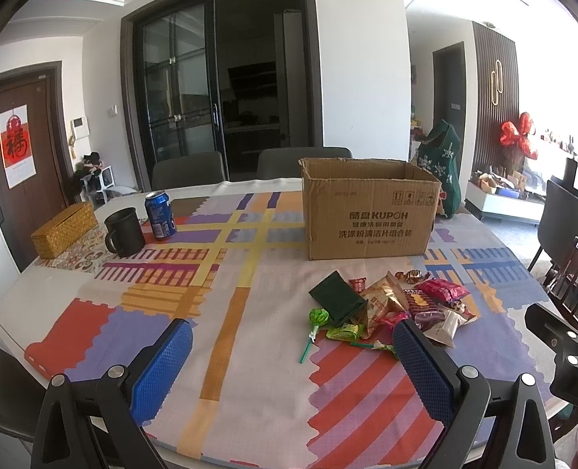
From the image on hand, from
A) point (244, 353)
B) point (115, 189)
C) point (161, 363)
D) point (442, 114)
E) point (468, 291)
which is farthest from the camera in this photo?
point (442, 114)

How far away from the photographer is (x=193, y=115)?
1.600 m

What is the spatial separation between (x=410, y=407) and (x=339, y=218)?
286 mm

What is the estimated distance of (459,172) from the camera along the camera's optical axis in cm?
235.1

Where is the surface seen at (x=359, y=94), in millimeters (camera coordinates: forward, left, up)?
(1314, -440, 898)

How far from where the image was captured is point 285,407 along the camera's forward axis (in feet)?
0.656

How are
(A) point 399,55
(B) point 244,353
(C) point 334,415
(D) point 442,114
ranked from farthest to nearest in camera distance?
(D) point 442,114, (A) point 399,55, (B) point 244,353, (C) point 334,415

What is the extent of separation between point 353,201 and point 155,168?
101.0 cm

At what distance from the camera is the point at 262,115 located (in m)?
3.207

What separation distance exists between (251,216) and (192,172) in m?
0.569

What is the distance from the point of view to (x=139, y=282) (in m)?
0.394

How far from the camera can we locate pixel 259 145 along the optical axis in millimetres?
3411

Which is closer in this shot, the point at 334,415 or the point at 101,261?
the point at 334,415

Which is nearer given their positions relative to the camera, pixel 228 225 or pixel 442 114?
pixel 228 225

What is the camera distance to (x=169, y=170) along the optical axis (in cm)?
100.2

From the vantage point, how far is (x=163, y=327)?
0.300 metres

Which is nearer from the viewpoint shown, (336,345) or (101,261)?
(336,345)

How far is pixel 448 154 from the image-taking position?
0.494m

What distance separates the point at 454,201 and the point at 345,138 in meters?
1.101

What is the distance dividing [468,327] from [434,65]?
3876 mm

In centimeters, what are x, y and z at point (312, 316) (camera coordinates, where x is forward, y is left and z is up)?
(29.0, -2.9, -10.1)

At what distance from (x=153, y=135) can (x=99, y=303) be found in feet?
5.997

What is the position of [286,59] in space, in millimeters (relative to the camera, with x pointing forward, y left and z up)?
(1419, 20, 1258)
